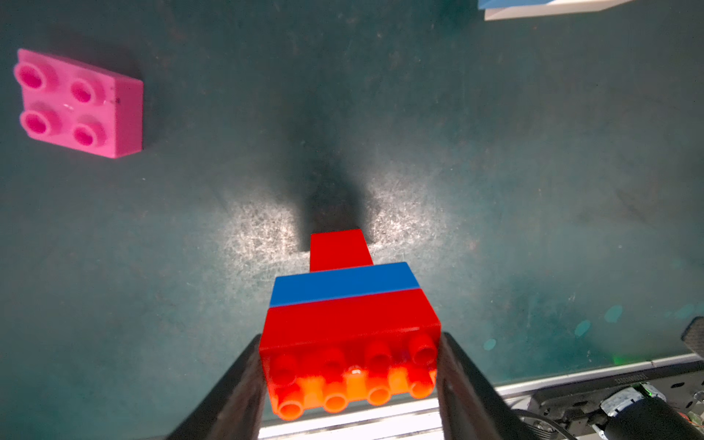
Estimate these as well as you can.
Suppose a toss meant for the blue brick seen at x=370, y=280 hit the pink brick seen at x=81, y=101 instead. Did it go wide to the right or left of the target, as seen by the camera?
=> left
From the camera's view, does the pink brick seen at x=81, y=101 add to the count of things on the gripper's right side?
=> no
